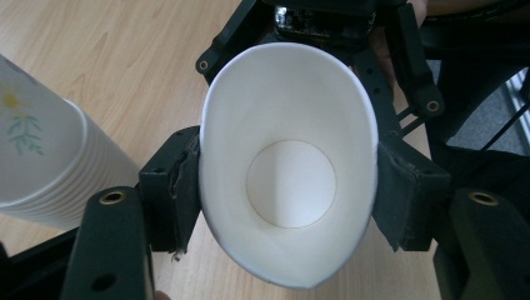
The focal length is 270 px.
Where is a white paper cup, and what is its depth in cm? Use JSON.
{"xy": [290, 181], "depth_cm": 14.1}
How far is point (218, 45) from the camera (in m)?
0.16
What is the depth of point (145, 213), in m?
0.07
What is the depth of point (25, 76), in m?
0.13
